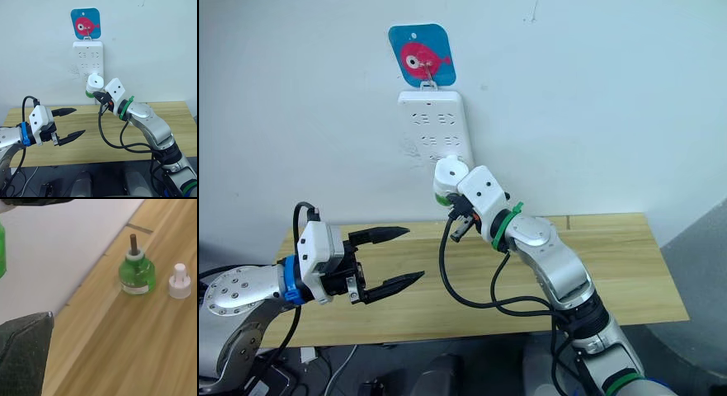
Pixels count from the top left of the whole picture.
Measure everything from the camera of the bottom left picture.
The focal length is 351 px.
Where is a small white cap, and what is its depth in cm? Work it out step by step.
Location: (179, 281)
Endpoints: (169, 281), (191, 281)
Size in pixels = 191 - 169 = 22 px
Physical size ≈ 2.6 cm
Distance from the camera = focal length · physical size / size in pixels = 351 · 2.6 / 22 = 41.5 cm
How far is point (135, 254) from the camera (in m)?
0.405
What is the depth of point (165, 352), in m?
0.369
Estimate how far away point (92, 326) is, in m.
0.404
